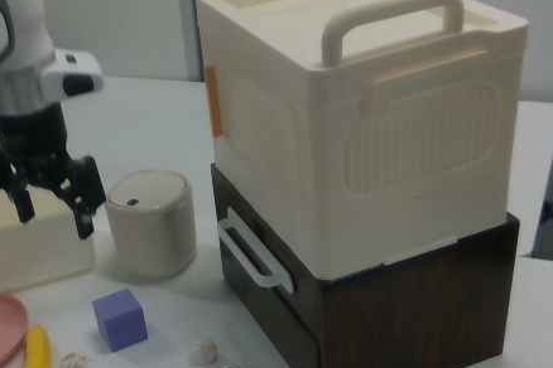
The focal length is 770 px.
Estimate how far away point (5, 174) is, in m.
0.928
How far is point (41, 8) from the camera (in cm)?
75.8
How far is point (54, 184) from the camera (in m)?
0.852
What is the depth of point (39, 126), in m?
0.807
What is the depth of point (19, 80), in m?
0.766
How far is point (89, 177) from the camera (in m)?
0.846
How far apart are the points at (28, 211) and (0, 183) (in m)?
0.050
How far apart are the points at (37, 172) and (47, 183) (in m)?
0.017
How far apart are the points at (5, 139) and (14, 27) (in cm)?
12.9
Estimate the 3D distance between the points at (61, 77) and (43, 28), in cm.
5.1
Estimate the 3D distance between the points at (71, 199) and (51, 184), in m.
0.028
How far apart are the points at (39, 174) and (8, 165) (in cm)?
8.1
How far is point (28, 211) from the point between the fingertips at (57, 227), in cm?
4.6
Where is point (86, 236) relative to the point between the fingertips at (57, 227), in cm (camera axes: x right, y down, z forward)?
3.8, 1.1, -2.8
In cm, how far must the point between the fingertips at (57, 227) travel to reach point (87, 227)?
5.8
